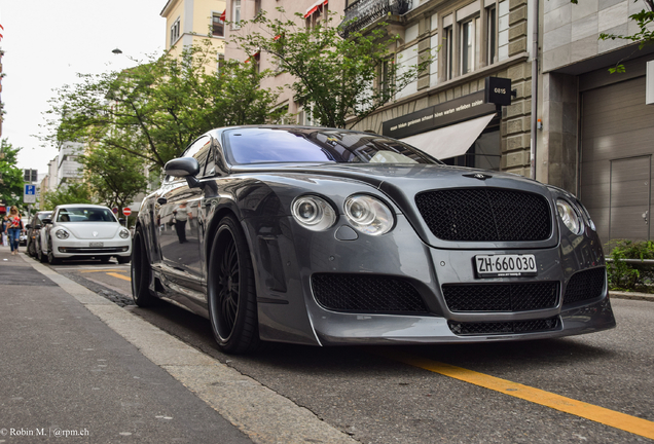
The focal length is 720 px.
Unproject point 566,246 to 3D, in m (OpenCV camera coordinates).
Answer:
(1.24, 0.13, 3.71)

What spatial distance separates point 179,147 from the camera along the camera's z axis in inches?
1142

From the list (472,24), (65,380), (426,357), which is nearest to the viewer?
(65,380)

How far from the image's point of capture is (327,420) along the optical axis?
8.38ft

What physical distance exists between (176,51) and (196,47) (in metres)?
27.8

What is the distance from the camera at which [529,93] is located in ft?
57.9

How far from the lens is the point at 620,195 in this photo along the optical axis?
16.1 metres

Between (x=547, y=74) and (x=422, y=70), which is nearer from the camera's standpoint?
(x=547, y=74)

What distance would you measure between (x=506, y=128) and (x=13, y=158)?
7078 centimetres

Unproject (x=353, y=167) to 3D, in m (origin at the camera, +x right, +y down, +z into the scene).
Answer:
(0.14, -0.30, 3.93)

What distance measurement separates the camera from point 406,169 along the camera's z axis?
3.86 m

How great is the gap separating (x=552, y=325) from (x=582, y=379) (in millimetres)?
416

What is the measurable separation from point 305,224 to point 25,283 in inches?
275

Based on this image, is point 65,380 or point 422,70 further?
point 422,70

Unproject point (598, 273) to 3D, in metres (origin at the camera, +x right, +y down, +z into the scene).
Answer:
(1.52, 0.29, 3.99)

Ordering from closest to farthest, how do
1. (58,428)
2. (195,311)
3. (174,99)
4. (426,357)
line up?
(58,428), (426,357), (195,311), (174,99)

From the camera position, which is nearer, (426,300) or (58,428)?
(58,428)

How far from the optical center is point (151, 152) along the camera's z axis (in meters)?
32.7

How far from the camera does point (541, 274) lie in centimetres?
353

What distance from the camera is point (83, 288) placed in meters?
8.56

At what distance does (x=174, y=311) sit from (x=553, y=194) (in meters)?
3.56

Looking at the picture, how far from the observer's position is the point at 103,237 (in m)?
17.2

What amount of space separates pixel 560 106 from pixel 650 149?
2582 mm
